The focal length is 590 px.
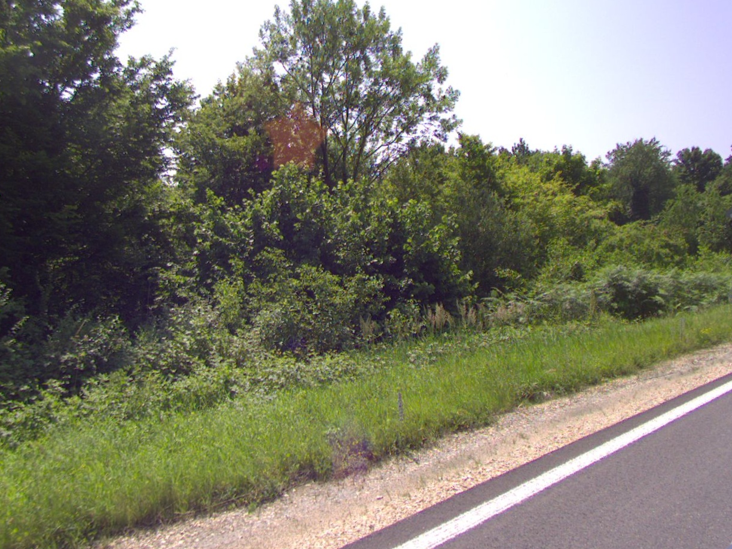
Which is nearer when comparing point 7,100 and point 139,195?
point 7,100

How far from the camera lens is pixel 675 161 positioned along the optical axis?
7439 cm

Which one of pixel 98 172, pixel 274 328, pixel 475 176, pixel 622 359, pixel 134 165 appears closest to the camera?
pixel 622 359

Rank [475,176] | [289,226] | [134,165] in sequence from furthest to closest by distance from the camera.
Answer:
1. [475,176]
2. [289,226]
3. [134,165]

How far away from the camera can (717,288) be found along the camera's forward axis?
63.2 ft

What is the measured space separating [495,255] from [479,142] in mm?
6815

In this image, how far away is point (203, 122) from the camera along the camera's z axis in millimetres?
20782

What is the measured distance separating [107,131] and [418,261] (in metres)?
7.35

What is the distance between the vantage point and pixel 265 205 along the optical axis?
1408 cm

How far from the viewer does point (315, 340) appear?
10814mm

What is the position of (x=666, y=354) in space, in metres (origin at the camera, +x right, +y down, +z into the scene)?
(4.54, 1.16, 10.02)

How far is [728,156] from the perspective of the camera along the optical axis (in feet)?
283

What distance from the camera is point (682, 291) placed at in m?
19.0

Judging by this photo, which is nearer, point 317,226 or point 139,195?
point 317,226

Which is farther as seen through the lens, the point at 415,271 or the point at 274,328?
the point at 415,271

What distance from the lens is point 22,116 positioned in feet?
33.1

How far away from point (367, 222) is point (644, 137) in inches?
2769

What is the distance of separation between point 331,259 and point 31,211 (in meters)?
6.18

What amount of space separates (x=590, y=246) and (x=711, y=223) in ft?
154

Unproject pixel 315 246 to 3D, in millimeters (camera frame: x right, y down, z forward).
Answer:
(-1107, -576, 12660)

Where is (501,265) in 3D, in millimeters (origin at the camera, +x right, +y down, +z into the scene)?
(3606, -239, 16949)

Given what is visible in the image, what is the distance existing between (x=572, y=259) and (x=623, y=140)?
61.3 m

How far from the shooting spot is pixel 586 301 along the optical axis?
15.0 meters
